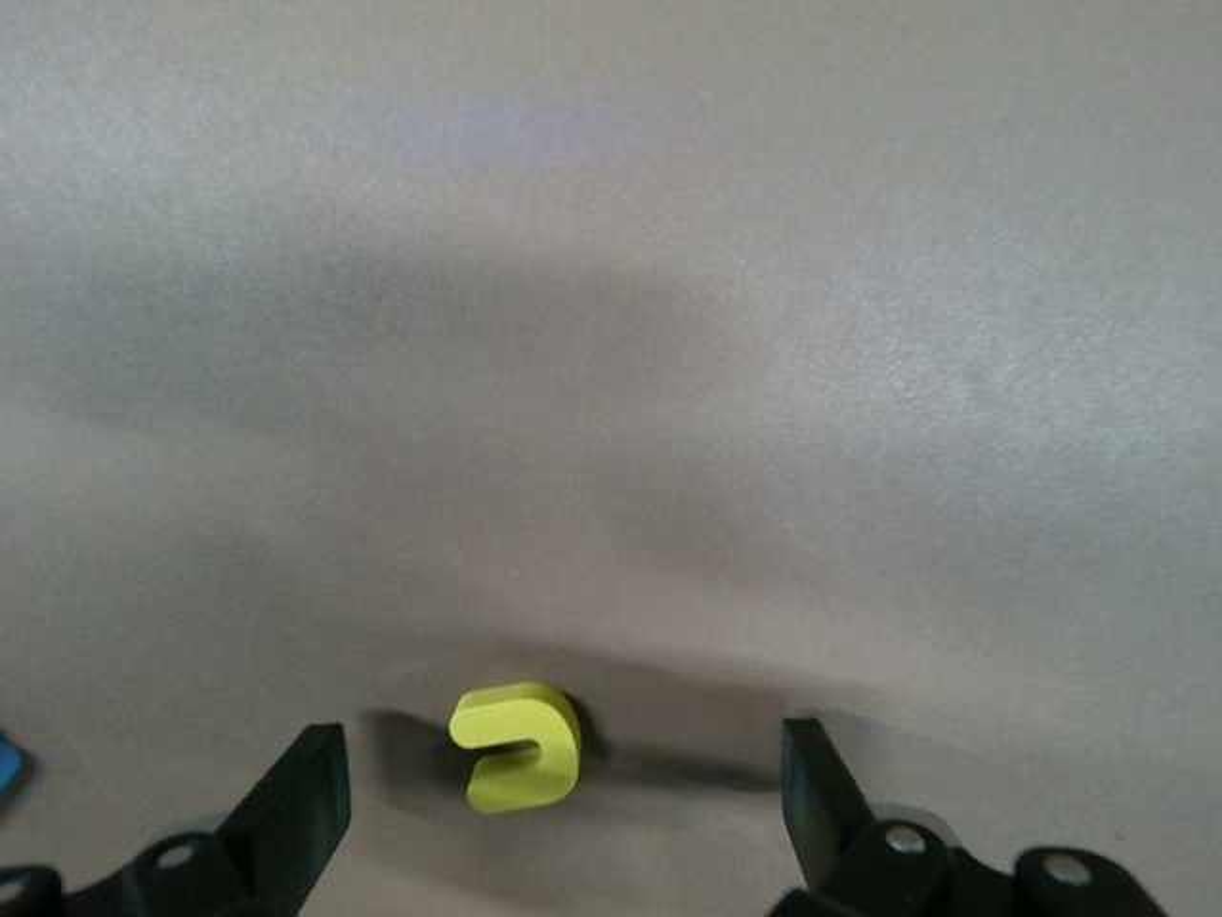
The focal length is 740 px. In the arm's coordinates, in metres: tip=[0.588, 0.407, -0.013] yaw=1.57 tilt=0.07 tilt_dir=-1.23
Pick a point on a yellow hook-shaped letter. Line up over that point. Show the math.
Yellow hook-shaped letter: pixel (556, 751)
Where the gripper would land: (566, 730)
Offset right in the image ≈ 0.000 m
Offset up in the image ≈ 0.005 m (as if seen from straight overhead; perspective puts the point's pixel below the landing spot)
Image right, in the arm's axes = (cos(yaw), sin(yaw)) = (cos(1.57), sin(1.57)) = (0.001, 1.000)
Image up, in the arm's axes = (-sin(yaw), cos(yaw)) = (-1.000, 0.001)
Move = offset right × image right + offset up × image up = 0.000 × (0.001, 1.000) + 0.005 × (-1.000, 0.001) = (-0.005, 0.000) m
Goal = tip + move = (0.588, 0.407) + (-0.005, 0.000) = (0.583, 0.407) m
Distance to move = √((-0.005)² + 0.000²) = 0.005 m
Already lined up (within 0.02 m)? 0.005 < 0.02, so yes
